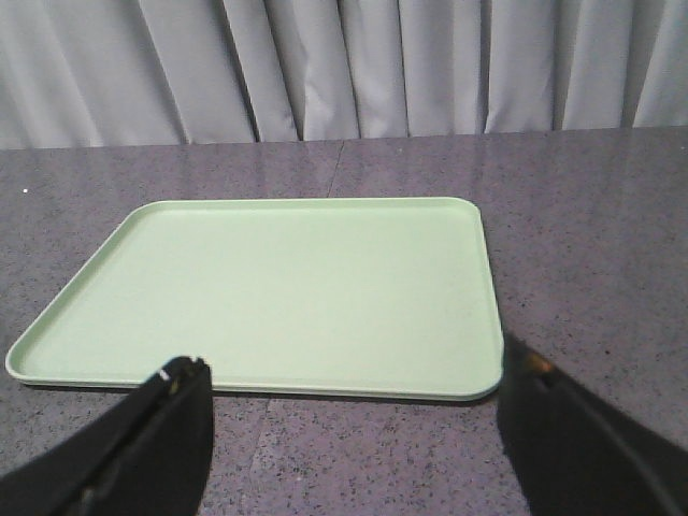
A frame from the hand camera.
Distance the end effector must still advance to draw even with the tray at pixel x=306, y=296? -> It's 31.1 centimetres.
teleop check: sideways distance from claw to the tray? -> Roughly 3.4 centimetres left.
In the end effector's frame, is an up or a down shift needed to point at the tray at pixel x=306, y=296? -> It's down.
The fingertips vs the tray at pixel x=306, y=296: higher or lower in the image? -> The fingertips are lower in the image.
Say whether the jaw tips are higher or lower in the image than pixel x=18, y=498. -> In the image, the jaw tips appear higher than pixel x=18, y=498.
